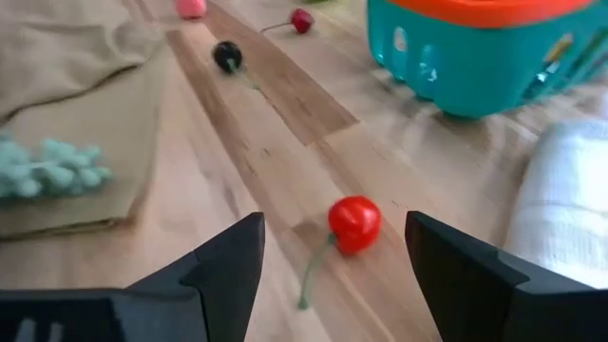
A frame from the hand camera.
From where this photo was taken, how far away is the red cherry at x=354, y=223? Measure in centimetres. It's roughly 13.3 centimetres from the lens.
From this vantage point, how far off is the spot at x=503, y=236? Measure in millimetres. Close to 148 millimetres.
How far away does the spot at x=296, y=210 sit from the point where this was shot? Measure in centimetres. Maybe 16.2 centimetres.
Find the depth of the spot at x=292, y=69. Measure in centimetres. Close to 26.0 centimetres.
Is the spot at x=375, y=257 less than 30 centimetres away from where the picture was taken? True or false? True.
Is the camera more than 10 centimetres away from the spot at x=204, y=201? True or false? True.
